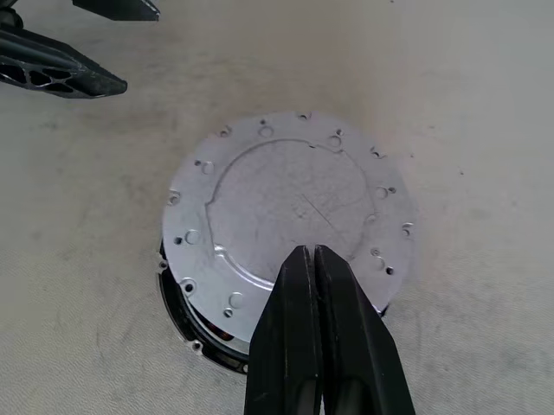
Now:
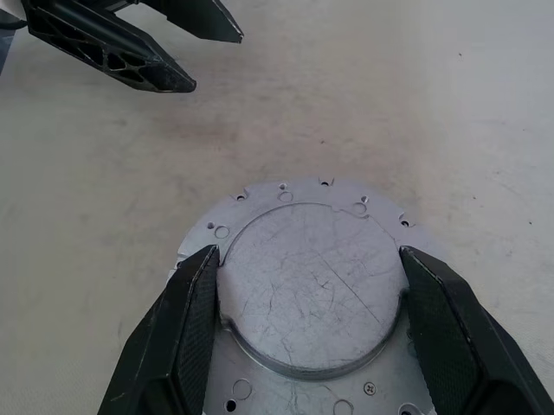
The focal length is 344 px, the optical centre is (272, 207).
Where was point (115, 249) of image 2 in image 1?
[76, 262]
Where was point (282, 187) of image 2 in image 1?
moved
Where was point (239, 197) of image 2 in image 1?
moved
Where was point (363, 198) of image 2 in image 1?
moved
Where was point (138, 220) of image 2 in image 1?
[93, 229]
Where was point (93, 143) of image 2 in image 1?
[27, 152]
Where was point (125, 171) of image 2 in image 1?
[69, 179]
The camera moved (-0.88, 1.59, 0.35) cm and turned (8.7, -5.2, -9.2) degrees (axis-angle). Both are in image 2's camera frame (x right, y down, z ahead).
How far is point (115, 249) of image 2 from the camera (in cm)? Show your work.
Same point in image 1: (76, 262)
Lens distortion: small
With the camera's turn undone = (76, 262) rotated by (-8.7, 5.2, 9.2) degrees = (100, 284)
Parallax in y = 284 - 249 = 35 px
Pixels from centre = 284 - 207 = 77 px
Depth = (focal length × move down - pixels from centre × move ahead) / parallax = (344 × 1.59 - 77 × 0.35) / 35 = (546.96 - 26.95) / 35 = 520.01 / 35 = 14.9 cm
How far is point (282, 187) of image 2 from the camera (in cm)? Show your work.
Same point in image 1: it moved, so can't triangulate
Depth ≈ 12.3 cm
